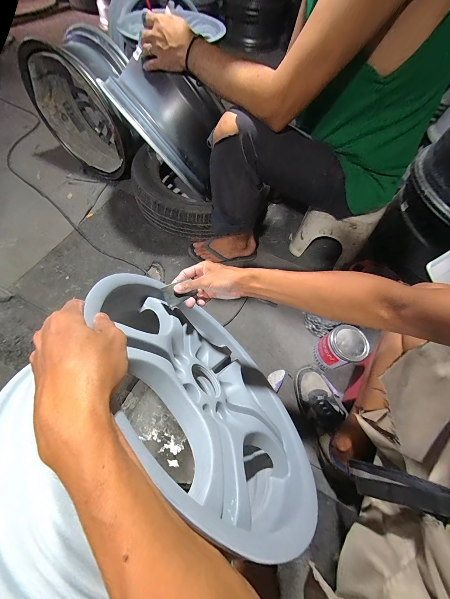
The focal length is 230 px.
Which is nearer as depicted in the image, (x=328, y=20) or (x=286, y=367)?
(x=328, y=20)

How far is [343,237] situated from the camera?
74.9 centimetres

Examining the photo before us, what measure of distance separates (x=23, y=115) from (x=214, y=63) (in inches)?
52.02

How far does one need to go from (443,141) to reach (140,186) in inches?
37.49

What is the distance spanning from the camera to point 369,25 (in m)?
0.494

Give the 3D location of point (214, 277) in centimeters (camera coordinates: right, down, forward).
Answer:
(-1.8, -3.9, 40.8)

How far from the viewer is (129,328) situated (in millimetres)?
310

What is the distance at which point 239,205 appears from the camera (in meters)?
0.604

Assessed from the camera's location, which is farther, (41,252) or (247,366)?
(41,252)

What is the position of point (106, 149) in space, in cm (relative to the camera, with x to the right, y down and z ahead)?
(-53.7, -68.3, 103.7)

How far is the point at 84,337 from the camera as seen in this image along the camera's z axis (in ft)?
0.611

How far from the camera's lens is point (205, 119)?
57.6 centimetres

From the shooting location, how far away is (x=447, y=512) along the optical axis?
0.925ft

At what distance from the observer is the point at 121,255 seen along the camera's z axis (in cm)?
84.9

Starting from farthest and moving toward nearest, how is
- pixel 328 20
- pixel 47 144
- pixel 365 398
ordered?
pixel 47 144
pixel 365 398
pixel 328 20

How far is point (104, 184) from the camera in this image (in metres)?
0.994

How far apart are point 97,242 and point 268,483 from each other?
0.899 meters

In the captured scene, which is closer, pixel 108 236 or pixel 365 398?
pixel 365 398

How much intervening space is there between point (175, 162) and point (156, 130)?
0.080m

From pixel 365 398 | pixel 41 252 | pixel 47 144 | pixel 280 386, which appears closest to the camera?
pixel 365 398

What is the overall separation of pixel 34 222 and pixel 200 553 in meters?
1.114

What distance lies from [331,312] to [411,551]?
34.5 centimetres

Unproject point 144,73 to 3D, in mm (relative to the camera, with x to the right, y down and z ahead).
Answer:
(-194, -543, 550)
